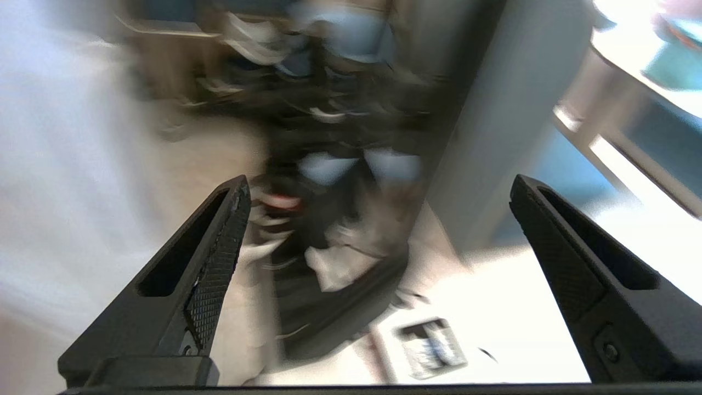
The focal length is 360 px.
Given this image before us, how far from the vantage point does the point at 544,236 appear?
0.382ft

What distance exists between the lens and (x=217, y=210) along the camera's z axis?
0.110 metres

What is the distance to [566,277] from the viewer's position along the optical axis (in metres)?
0.107
